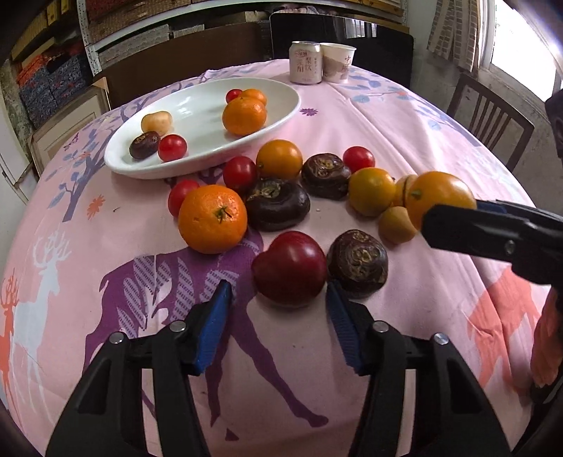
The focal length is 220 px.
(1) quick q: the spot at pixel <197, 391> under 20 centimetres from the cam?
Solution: yes
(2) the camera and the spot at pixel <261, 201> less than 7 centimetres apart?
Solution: no
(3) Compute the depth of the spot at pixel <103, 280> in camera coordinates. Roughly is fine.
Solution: 13 centimetres
